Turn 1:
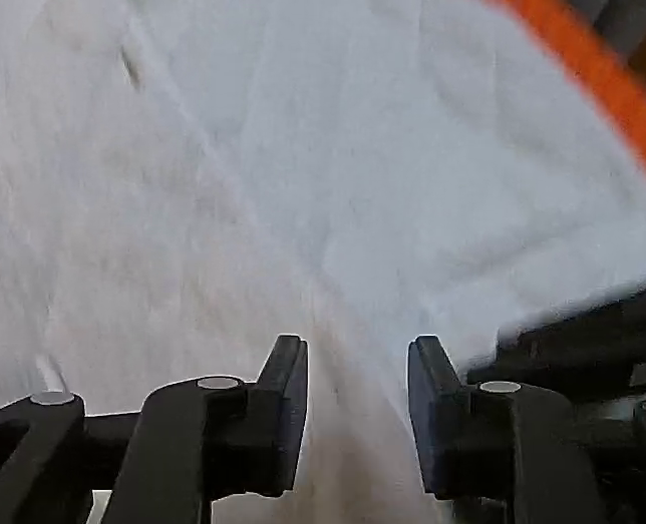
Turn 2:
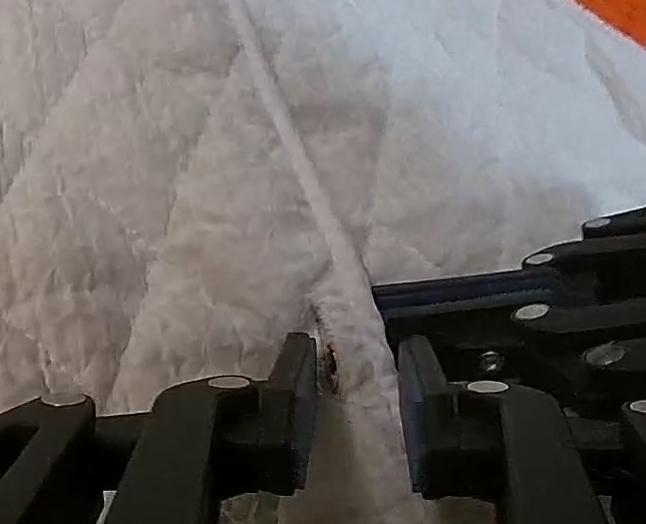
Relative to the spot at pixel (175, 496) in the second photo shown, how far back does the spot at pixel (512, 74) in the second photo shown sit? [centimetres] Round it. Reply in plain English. 20 centimetres farther.
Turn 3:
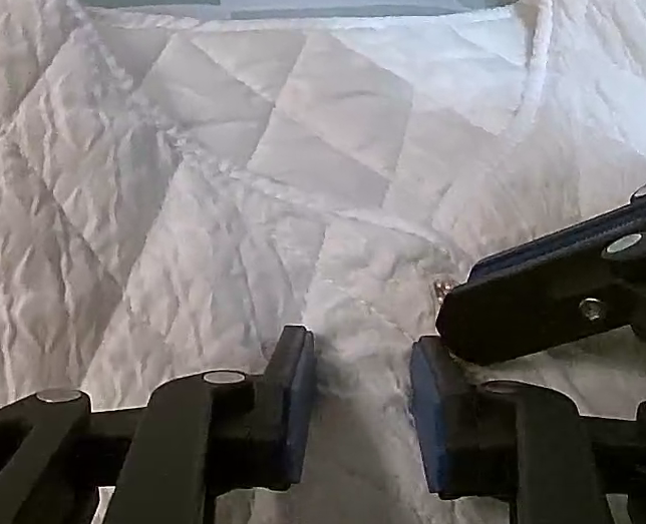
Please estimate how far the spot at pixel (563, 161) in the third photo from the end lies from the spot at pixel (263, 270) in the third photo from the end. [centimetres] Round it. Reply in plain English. approx 18 centimetres
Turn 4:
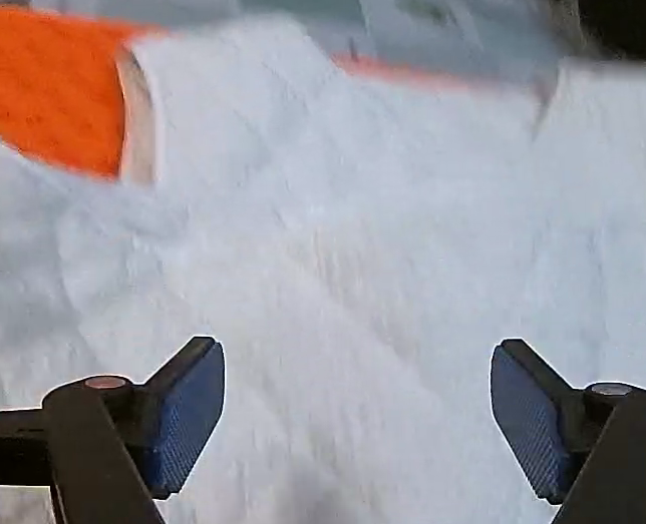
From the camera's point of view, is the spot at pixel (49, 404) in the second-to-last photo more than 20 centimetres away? No
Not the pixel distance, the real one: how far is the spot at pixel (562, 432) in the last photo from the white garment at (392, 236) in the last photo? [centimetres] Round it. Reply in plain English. Around 24 centimetres, point to point.
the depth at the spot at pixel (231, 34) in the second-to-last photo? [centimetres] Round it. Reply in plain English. It's 24 centimetres away.
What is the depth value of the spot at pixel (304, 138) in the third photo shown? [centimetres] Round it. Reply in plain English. Maybe 22 centimetres.
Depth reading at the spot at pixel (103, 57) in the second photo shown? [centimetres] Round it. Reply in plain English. The spot at pixel (103, 57) in the second photo shown sits about 19 centimetres away.
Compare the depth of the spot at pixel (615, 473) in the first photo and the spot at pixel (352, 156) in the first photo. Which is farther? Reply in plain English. The spot at pixel (352, 156) in the first photo is further.
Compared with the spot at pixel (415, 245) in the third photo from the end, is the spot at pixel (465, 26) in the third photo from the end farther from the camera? Yes
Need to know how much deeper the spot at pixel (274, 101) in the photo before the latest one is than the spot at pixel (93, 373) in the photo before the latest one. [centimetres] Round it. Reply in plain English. 8 centimetres behind.
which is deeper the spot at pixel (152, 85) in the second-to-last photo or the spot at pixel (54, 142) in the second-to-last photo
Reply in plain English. The spot at pixel (152, 85) in the second-to-last photo sits farther back.
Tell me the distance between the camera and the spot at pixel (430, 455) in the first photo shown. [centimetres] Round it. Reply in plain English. I'd estimate 11 centimetres.
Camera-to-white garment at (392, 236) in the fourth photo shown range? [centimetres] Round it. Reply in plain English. Its depth is about 33 centimetres.
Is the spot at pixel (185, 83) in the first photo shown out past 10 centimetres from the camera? Yes
